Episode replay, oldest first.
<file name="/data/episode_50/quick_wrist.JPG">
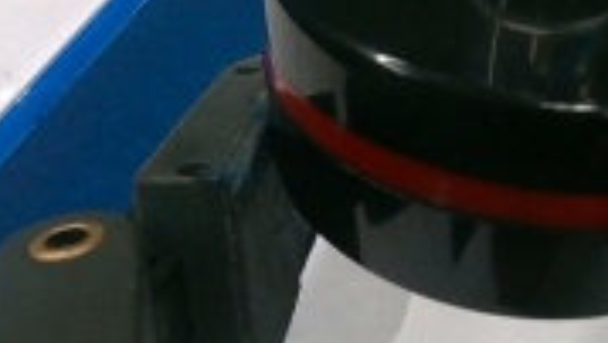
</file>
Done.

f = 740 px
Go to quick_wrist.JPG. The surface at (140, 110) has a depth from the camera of 205mm.
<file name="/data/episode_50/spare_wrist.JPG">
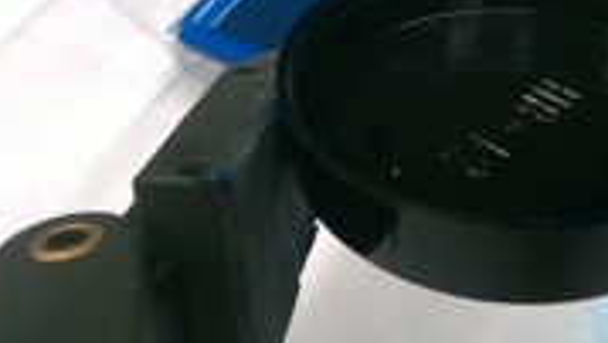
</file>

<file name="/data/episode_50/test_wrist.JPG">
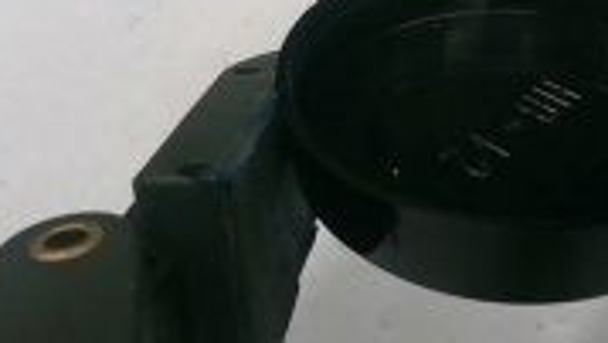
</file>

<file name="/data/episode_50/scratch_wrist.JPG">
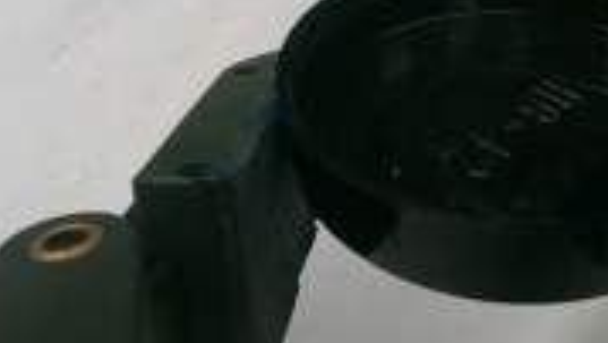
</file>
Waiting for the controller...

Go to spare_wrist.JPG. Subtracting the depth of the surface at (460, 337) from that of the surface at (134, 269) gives -93mm.
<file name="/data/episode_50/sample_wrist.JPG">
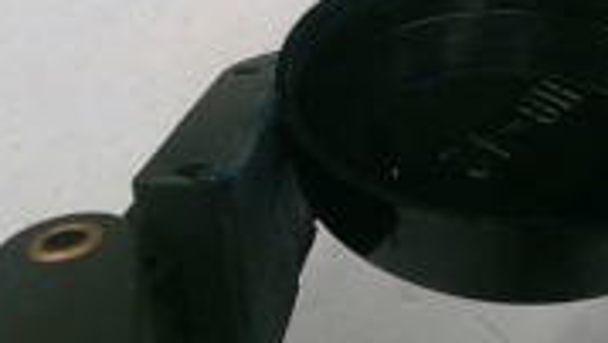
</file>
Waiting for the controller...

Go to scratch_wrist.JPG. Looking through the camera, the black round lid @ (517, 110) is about 104mm away.
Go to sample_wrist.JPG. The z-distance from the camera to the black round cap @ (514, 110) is 89mm.
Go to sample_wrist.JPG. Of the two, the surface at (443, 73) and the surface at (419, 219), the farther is the surface at (443, 73).
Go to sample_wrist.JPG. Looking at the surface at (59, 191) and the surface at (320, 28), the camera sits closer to the surface at (320, 28).
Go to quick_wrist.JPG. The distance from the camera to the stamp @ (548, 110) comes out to 62mm.
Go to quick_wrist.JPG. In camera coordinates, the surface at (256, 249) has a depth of 83mm.
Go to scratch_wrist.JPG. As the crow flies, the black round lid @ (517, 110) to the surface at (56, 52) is 157mm.
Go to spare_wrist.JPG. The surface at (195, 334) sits 79mm from the camera.
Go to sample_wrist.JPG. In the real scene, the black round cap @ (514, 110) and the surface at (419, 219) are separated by 31mm, point to point.
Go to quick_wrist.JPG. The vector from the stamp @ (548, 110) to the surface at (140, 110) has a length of 156mm.
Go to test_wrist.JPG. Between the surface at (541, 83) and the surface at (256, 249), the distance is 41mm.
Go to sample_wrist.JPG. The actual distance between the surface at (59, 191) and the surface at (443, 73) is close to 123mm.
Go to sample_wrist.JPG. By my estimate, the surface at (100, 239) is 75mm from the camera.
